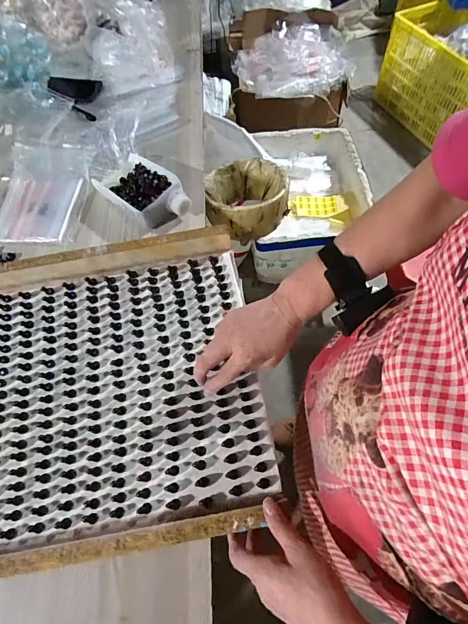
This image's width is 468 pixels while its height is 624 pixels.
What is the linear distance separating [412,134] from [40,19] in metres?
1.584

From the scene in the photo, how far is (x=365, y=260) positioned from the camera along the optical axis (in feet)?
1.243

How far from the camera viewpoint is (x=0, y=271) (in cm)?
52.8

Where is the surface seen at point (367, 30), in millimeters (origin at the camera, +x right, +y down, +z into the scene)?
(749, -1580, 2037)

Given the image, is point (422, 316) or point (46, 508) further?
point (46, 508)

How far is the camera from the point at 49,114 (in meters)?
0.748

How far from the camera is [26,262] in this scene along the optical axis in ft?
1.733

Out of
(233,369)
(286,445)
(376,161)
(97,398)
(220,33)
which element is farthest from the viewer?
(376,161)

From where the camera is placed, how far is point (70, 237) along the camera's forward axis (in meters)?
0.649

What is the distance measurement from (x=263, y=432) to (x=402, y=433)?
0.751 ft

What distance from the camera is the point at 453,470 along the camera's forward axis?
0.180 meters

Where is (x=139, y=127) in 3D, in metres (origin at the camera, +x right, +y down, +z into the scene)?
(-0.199, -0.388, 0.762)

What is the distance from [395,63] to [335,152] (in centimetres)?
64.9

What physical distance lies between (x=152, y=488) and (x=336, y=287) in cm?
31.5

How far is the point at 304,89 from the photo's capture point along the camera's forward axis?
4.979 feet

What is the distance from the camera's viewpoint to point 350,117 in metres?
1.769

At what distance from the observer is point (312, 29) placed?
159.3 cm

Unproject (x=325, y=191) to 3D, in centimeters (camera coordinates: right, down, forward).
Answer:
(36.1, -47.4, 143.1)

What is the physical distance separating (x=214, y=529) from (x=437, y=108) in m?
1.887

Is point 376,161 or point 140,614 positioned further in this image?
point 376,161

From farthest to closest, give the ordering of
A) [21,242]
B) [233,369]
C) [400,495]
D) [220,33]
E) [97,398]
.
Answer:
1. [220,33]
2. [21,242]
3. [97,398]
4. [233,369]
5. [400,495]

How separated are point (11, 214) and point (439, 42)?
1725 millimetres

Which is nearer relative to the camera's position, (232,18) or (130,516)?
(130,516)
